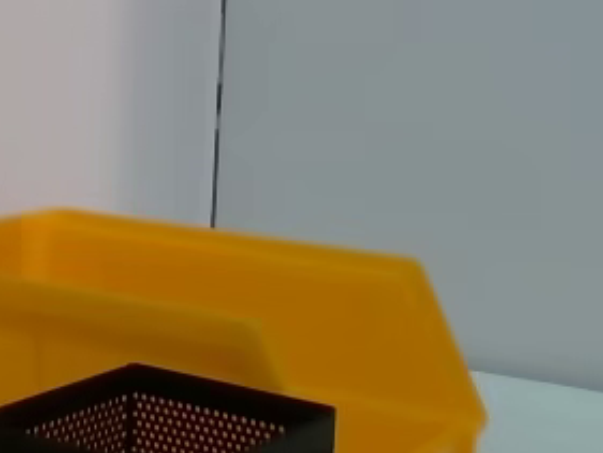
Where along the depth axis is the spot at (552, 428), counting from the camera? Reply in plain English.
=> I'd say 70.7 cm.
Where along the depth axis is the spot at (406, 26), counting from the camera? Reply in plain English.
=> I'd say 80.8 cm.
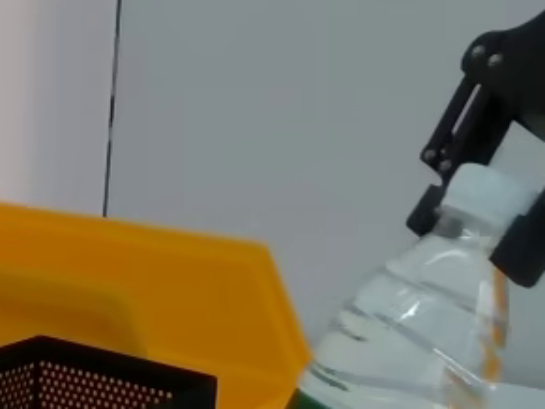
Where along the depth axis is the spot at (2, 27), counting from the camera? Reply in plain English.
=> I'd say 71.8 cm.
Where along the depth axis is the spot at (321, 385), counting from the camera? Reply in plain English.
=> I'd say 36.3 cm.
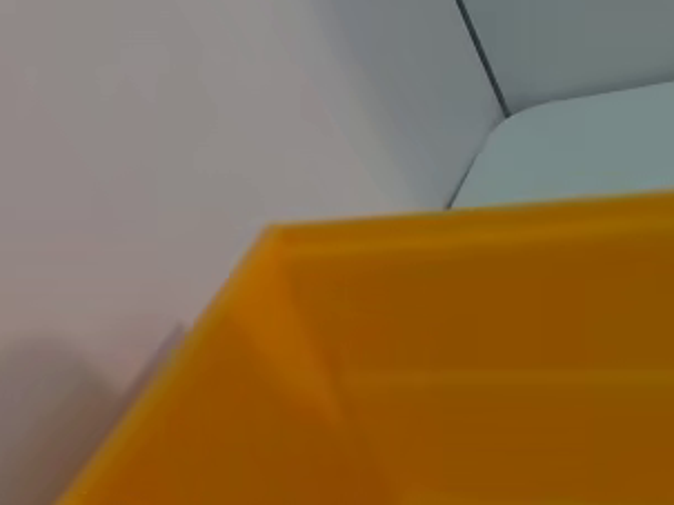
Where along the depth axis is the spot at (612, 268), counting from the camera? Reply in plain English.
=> I'd say 37.9 cm.
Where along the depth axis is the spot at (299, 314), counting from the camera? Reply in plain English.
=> I'd say 43.7 cm.
